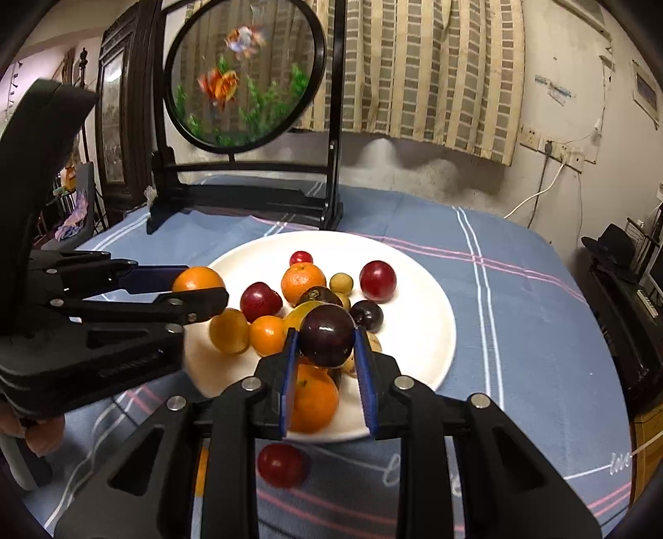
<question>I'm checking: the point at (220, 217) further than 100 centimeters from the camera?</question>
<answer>no</answer>
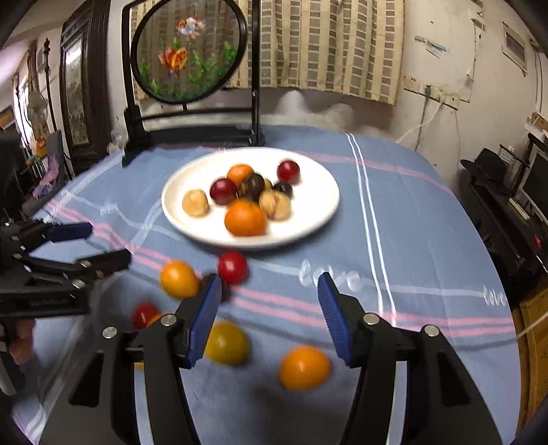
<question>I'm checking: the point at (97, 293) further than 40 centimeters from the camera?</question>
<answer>no</answer>
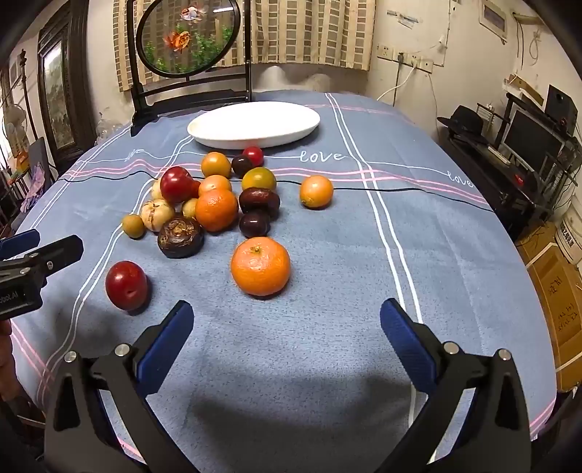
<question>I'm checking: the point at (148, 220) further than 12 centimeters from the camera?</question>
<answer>yes</answer>
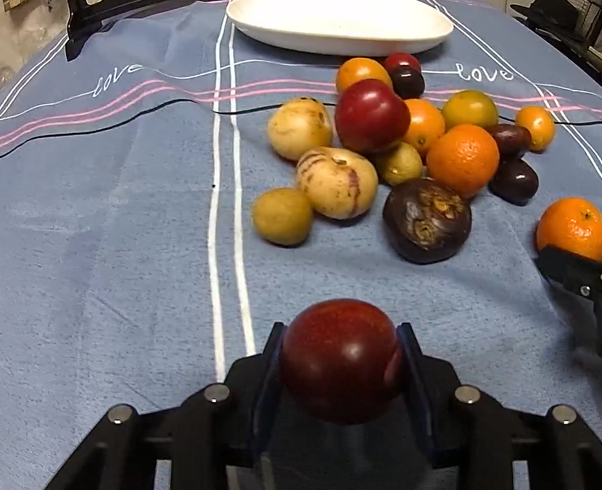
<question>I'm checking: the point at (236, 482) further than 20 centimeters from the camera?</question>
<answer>no</answer>
